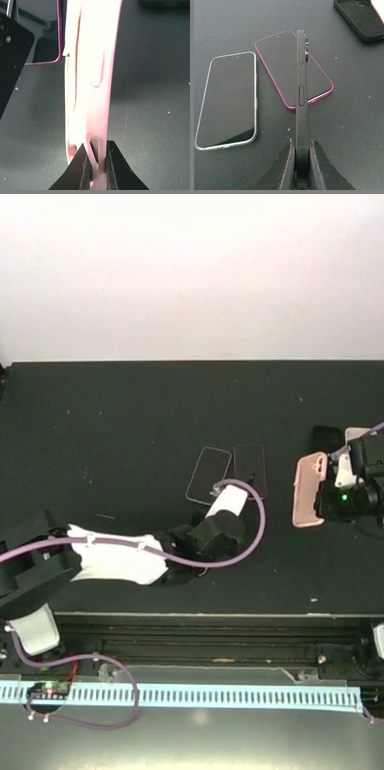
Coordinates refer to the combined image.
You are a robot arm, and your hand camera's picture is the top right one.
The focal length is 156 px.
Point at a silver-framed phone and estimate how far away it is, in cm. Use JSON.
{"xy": [227, 101], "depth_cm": 20.4}
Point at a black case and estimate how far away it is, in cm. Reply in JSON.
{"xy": [360, 19], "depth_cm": 30.0}
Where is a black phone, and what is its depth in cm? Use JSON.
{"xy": [301, 79], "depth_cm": 10.5}
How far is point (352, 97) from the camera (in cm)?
20.9
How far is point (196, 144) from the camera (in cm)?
17.6
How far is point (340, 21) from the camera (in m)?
0.30
